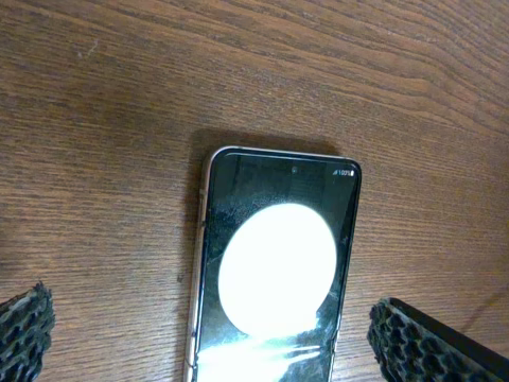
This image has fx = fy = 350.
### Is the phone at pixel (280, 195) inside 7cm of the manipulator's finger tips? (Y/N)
Y

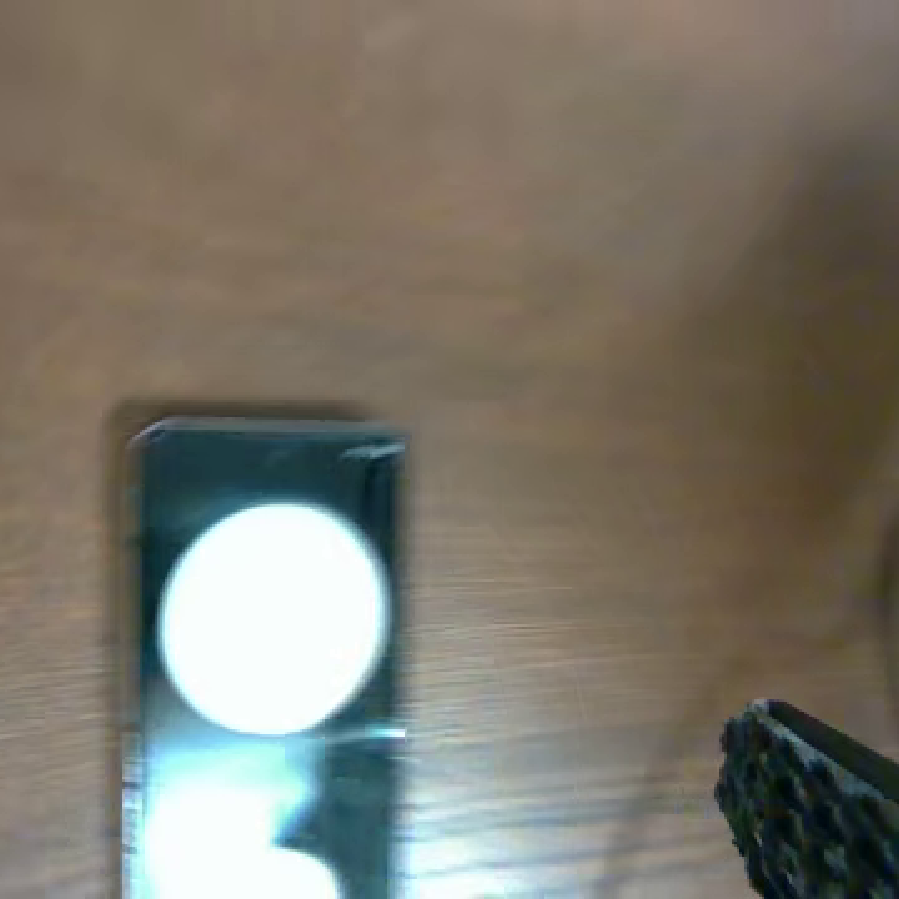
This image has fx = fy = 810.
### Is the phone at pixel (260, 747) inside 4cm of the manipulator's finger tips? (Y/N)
N

